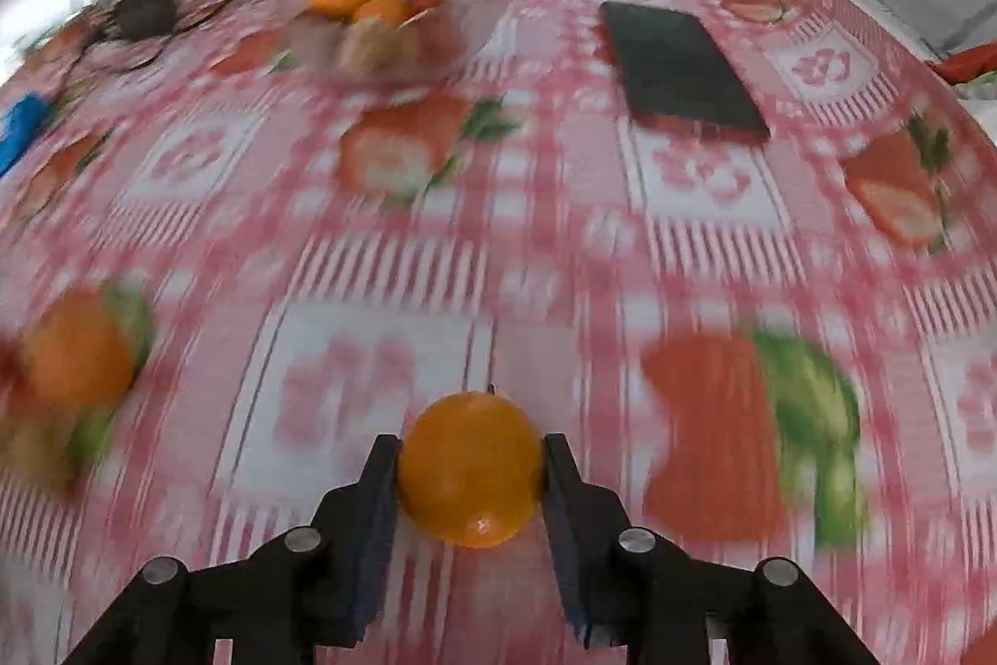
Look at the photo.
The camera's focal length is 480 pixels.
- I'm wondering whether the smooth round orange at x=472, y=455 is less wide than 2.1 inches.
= yes
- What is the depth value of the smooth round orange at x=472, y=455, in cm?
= 9.6
